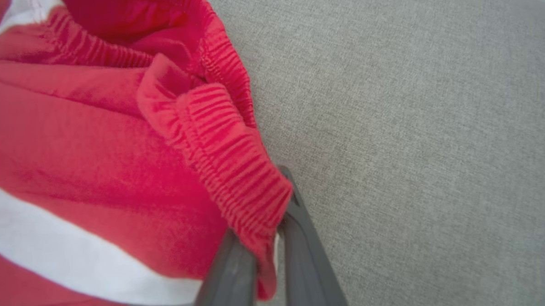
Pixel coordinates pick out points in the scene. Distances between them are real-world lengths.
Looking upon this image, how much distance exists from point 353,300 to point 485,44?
17.9cm

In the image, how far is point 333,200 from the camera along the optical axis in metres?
0.112

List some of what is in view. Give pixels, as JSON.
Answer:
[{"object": "ribbed red waistband", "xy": [242, 176]}]

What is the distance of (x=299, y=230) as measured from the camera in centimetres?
6.8

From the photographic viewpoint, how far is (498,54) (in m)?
0.136

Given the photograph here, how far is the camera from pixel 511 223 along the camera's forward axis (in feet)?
0.349

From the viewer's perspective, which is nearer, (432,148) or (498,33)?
(432,148)

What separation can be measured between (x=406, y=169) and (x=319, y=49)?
0.086 meters

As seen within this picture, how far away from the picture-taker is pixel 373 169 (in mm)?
115

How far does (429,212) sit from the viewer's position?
10.9 cm

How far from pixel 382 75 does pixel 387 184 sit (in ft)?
0.214

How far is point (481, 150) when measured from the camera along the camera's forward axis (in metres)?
0.117

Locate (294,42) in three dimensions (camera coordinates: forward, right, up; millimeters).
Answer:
(139, 14, 70)

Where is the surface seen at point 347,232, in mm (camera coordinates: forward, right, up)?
(108, 36, -38)

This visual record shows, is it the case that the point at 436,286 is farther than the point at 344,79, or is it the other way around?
the point at 344,79

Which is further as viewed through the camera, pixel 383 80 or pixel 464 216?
pixel 383 80

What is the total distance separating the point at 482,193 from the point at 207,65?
0.158m

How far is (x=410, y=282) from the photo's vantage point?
10.2 centimetres
